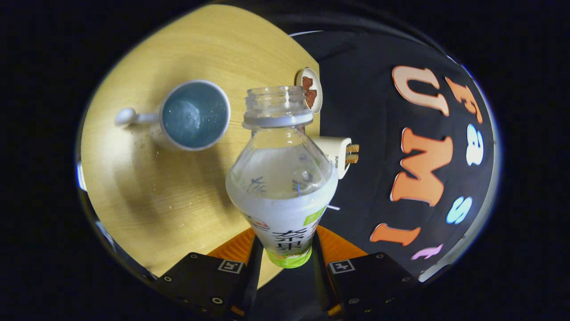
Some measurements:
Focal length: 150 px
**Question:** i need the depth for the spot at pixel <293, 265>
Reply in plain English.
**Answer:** The camera is separated from the spot at pixel <293, 265> by 13.2 centimetres.

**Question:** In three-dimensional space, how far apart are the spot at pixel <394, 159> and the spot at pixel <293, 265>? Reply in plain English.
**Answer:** The spot at pixel <293, 265> lies at a distance from the spot at pixel <394, 159> of about 62.1 centimetres.

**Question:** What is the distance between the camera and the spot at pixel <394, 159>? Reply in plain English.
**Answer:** From the lens, the spot at pixel <394, 159> is about 52.0 centimetres away.

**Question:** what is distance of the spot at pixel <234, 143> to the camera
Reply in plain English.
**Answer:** In camera coordinates, the spot at pixel <234, 143> has a depth of 31.2 centimetres.

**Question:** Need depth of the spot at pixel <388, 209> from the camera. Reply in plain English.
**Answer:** The range from the camera to the spot at pixel <388, 209> is 54.1 centimetres.

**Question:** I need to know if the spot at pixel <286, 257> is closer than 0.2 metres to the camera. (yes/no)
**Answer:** Yes

